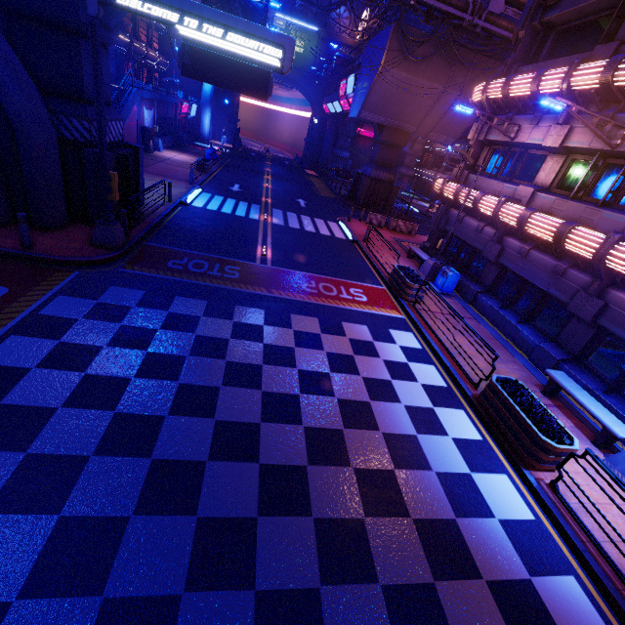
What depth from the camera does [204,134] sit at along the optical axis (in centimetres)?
4672

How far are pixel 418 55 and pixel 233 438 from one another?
100ft

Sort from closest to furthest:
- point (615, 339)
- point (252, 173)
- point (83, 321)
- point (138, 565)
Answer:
point (138, 565) → point (83, 321) → point (615, 339) → point (252, 173)

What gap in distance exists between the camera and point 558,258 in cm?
1143

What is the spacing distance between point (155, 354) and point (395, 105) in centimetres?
2991

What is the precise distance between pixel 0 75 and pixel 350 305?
1246cm

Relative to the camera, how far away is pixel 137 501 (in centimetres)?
472

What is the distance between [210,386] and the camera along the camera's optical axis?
6.99 m

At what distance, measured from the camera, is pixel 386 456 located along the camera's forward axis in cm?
656

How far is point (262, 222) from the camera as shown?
1900 centimetres

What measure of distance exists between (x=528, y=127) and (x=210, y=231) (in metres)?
15.0

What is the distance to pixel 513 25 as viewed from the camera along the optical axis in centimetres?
2159

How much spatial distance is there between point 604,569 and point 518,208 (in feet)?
37.6

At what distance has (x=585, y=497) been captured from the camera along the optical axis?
6.71 meters

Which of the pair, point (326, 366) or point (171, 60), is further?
point (171, 60)

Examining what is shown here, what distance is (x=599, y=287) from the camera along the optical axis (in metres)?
9.56

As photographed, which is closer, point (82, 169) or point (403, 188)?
point (82, 169)

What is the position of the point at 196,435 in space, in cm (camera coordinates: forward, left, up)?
(589, 218, -231)

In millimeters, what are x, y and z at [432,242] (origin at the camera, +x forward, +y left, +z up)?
(19125, -7321, 4273)

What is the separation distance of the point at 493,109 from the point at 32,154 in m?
19.4

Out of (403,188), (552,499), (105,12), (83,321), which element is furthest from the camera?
(403,188)

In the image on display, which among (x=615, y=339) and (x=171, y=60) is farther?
(x=171, y=60)

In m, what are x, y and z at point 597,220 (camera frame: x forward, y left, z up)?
(10.19, -9.28, 3.01)
